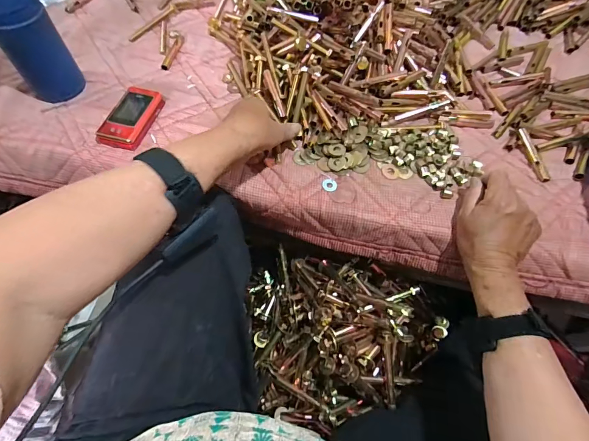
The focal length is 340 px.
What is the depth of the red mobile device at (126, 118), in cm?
49.0
